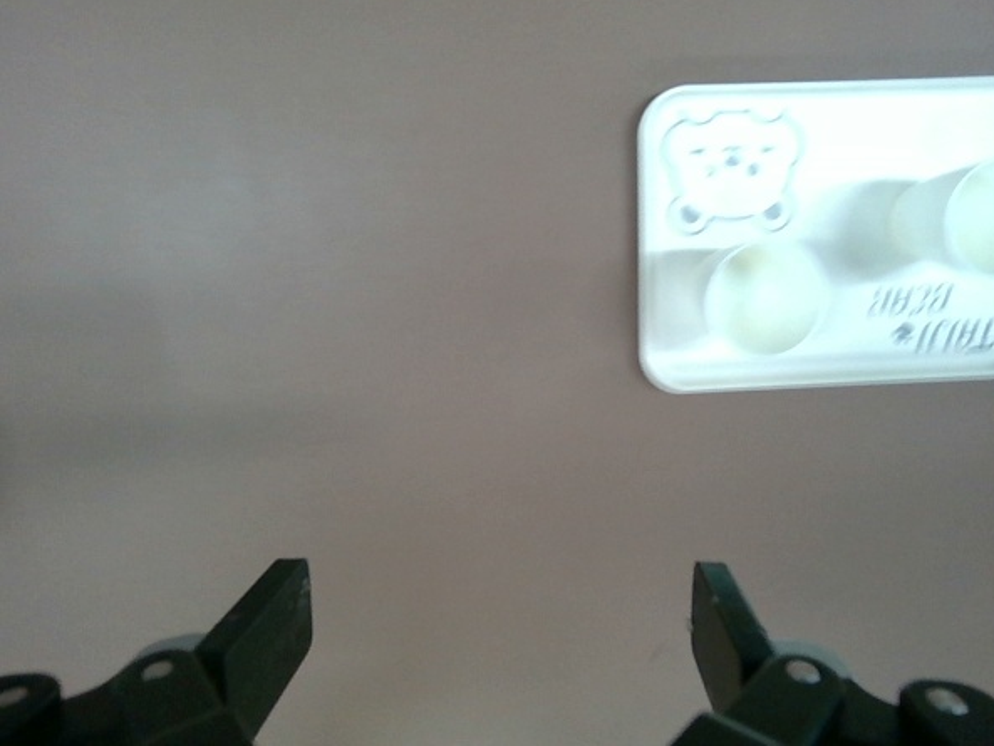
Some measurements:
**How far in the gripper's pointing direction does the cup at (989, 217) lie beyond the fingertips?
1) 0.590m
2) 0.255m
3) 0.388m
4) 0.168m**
2)

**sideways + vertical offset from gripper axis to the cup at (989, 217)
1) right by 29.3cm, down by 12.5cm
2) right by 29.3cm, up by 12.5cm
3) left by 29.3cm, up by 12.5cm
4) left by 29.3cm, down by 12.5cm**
2)

